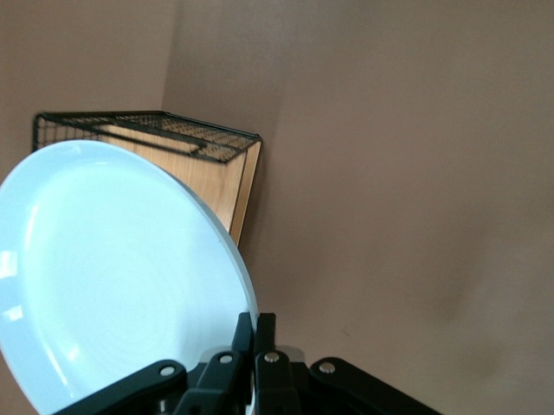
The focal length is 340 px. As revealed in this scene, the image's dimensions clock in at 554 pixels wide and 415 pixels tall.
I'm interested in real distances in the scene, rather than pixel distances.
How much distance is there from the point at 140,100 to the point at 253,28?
0.634ft

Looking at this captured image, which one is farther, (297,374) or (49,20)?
(49,20)

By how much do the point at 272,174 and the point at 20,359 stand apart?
1.217 ft

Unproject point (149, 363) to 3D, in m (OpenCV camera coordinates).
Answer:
(-0.077, 0.092, 0.198)

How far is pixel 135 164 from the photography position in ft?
0.547

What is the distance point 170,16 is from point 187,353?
0.447m

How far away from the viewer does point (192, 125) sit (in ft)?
1.583

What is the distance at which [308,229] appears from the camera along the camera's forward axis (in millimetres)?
537

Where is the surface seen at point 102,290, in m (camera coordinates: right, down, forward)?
(-0.105, 0.049, 0.197)

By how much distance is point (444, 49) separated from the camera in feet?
1.473

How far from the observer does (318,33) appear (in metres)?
0.452

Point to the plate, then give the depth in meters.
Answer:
[112, 276], 0.194 meters

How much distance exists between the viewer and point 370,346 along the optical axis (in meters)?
0.583

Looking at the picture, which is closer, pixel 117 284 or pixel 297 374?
pixel 297 374

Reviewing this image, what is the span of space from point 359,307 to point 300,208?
0.657ft

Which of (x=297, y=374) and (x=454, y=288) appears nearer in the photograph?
(x=297, y=374)

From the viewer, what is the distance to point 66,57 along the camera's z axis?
478 millimetres

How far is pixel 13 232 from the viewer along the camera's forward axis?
193 millimetres
